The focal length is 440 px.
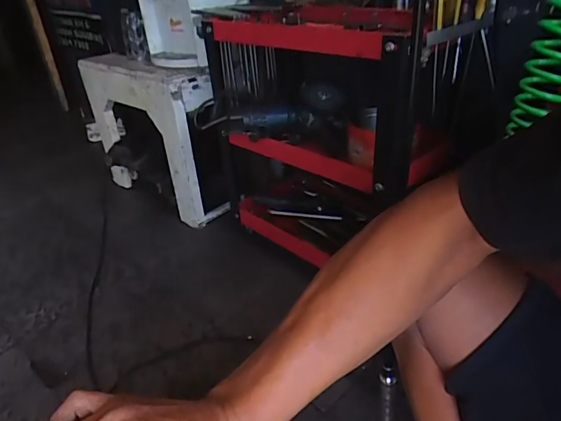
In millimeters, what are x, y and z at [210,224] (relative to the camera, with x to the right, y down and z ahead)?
(-197, 38, 1234)

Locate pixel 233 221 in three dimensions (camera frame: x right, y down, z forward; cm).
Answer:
(-13.0, 3.1, 121.4)

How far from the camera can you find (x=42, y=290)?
40.60 inches

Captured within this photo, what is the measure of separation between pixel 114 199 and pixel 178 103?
1.684ft

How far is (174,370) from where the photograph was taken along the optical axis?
845 millimetres

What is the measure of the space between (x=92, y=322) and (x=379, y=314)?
31.16 inches

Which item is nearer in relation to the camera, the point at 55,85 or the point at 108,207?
the point at 108,207

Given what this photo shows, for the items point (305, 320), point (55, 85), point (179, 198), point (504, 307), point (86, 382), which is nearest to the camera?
point (305, 320)

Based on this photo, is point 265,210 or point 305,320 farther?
point 265,210

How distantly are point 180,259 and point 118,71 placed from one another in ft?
1.741

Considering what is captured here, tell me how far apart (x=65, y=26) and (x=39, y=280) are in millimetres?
1752

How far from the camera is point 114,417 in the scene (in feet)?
0.864

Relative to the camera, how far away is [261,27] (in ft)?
2.511

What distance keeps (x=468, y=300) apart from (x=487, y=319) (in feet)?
0.076

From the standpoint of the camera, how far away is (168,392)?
81.0cm

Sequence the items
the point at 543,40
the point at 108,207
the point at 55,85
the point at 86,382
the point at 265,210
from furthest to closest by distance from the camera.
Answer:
1. the point at 55,85
2. the point at 108,207
3. the point at 265,210
4. the point at 86,382
5. the point at 543,40

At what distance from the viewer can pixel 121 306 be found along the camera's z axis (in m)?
0.995

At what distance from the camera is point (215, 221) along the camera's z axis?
1.240m

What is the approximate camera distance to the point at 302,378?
30.8cm

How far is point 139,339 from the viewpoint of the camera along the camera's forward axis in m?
0.900

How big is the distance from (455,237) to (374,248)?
6.1 cm

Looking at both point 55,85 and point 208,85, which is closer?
point 208,85

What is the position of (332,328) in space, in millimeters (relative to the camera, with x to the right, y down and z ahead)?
(38, 85, 314)
